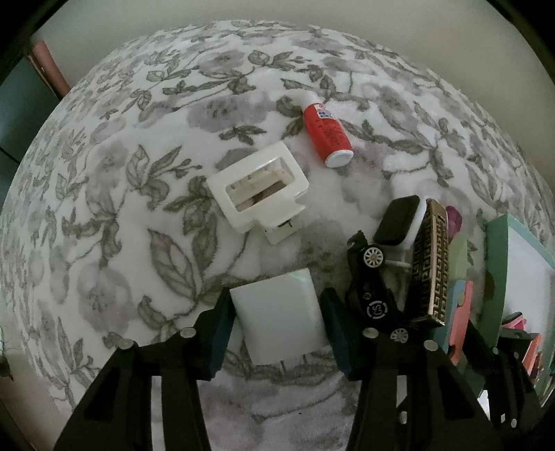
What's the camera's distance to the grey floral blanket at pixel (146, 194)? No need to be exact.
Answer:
That's 14 centimetres.
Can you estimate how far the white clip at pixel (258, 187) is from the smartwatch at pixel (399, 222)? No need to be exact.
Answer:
Approximately 9 centimetres.
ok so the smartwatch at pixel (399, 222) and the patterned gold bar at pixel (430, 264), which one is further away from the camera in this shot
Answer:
That would be the smartwatch.
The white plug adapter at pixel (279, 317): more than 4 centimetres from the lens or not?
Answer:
Yes.
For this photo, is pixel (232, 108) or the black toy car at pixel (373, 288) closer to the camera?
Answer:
Pretty sure it's the black toy car at pixel (373, 288).
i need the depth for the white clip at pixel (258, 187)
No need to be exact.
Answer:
I'd estimate 14 centimetres.
